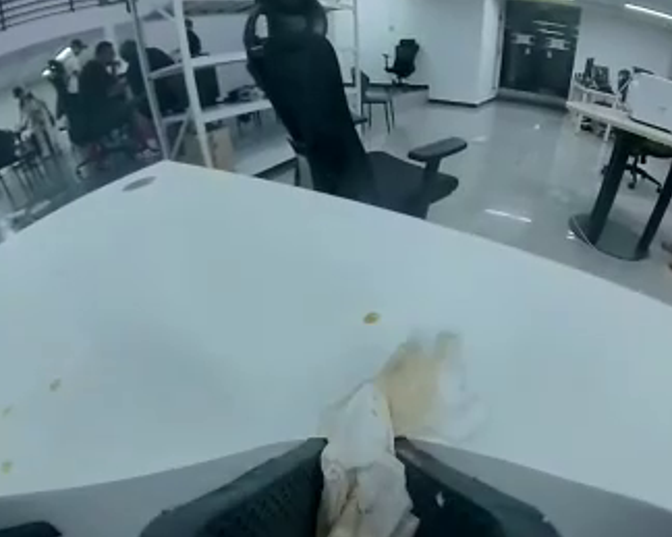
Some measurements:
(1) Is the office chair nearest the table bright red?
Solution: No, it's black
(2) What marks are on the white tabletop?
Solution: Small yellowish-brown spots
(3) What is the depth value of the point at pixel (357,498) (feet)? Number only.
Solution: 0.3
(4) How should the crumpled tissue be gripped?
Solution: Gently but firmly, to avoid tearing it
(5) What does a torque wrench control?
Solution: How tightly a bolt is turned
